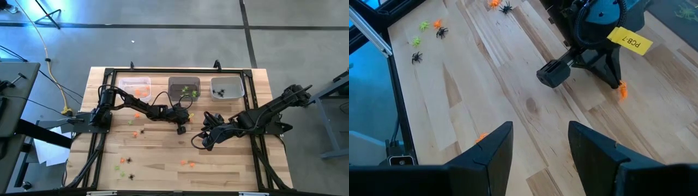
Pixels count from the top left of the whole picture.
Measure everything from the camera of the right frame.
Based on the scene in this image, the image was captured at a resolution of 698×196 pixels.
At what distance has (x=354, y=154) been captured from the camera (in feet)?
1.271

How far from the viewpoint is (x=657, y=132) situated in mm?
250

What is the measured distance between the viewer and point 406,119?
38.6 centimetres

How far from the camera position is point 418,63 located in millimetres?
431

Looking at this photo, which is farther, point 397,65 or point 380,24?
point 380,24

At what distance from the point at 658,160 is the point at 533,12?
1.130 feet

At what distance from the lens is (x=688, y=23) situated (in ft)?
0.905

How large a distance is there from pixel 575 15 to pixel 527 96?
157 millimetres

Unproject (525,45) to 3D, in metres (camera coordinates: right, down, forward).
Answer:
(-0.002, -0.106, 0.358)

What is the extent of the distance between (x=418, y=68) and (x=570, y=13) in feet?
1.256

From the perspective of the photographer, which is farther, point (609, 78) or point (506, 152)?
point (609, 78)

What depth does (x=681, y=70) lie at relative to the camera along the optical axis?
0.265 meters

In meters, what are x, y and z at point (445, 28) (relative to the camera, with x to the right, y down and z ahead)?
(-0.203, -0.176, 0.441)

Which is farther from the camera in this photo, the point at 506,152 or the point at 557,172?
the point at 557,172

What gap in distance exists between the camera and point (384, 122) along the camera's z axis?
39.9 centimetres

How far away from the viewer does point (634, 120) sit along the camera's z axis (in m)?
0.263

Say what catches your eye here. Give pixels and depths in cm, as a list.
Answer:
- orange trinket (622, 90): 28.0 cm

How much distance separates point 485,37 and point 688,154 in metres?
0.406
